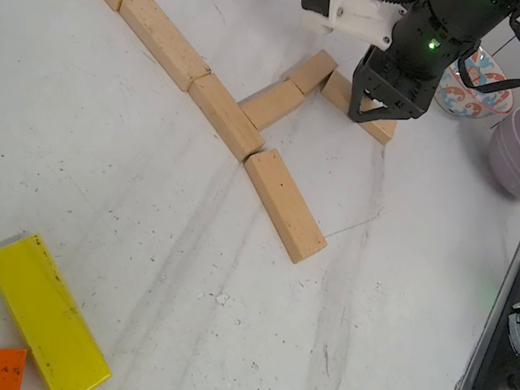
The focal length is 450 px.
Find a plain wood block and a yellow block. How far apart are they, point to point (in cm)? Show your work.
Plain wood block: at (302, 237), depth ≈ 36.0 cm
Yellow block: at (71, 365), depth ≈ 24.0 cm
Gap in the image plane ≈ 13.6 cm
Depth gap = 36.0 - 24.0 = 12.0 cm
Total distance = √(gap in the image plane² + depth gap²) = √(13.6² + 12.0²) = 18.1 cm
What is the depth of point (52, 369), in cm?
23.5
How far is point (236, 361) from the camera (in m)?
0.299
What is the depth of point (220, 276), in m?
0.322
